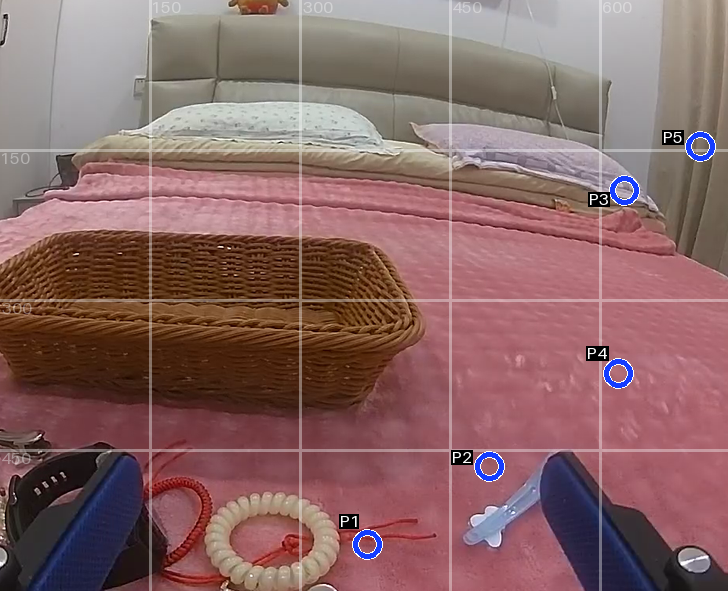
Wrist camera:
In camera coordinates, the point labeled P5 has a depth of 172.4 centimeters.
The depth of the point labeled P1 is 18.2 centimeters.
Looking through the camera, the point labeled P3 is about 133.8 centimeters away.
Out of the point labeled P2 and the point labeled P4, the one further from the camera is the point labeled P4.
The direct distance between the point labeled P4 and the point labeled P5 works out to 202.6 centimeters.
